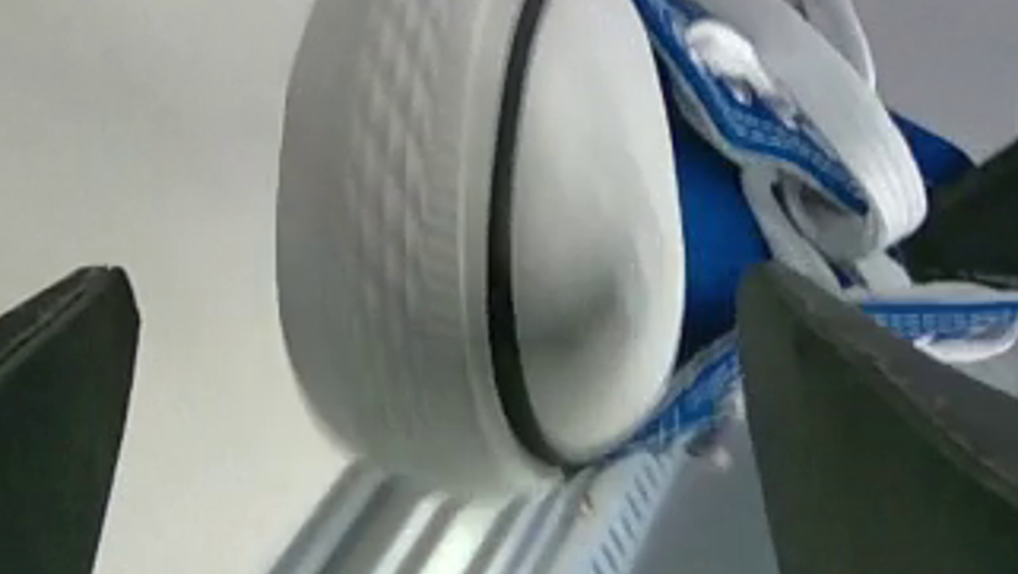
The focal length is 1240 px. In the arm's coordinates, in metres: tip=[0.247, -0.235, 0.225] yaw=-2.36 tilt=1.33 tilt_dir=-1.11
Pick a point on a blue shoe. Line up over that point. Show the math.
Blue shoe: pixel (543, 153)
Going straight down, the gripper lands at: (429, 297)
Gap right in the picture ≈ 0.006 m
Gap up in the picture ≈ 0.018 m
Picture right, in the arm's axes = (cos(yaw), sin(yaw)) = (cos(-2.36), sin(-2.36)) = (-0.710, -0.704)
Picture up, in the arm's axes = (-sin(yaw), cos(yaw)) = (0.704, -0.710)
Move = gap right × picture right + gap up × picture up = 0.006 × (-0.710, -0.704) + 0.018 × (0.704, -0.710) = (0.008, -0.017) m
New position = tip + move = (0.247, -0.235) + (0.008, -0.017) = (0.255, -0.252) m
Distance to move = √(0.008² + (-0.017)²) = 0.019 m
Lined up to begin with (within 0.02 m)? 0.019 < 0.02, so yes
